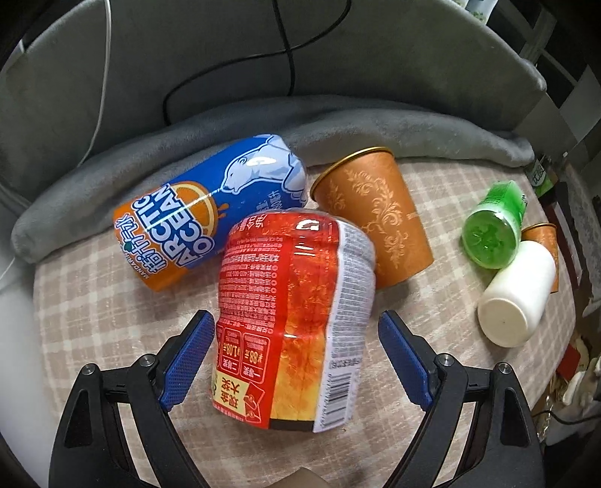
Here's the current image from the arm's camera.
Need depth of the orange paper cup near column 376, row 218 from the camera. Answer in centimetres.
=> approx. 13.6 cm
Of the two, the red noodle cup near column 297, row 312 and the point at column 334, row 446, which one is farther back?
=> the point at column 334, row 446
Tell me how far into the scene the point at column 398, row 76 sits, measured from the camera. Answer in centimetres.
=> approx. 16.7 cm
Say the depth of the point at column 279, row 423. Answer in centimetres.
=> approx. 7.1 cm
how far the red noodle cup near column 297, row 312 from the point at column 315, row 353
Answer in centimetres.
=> approx. 1.8 cm
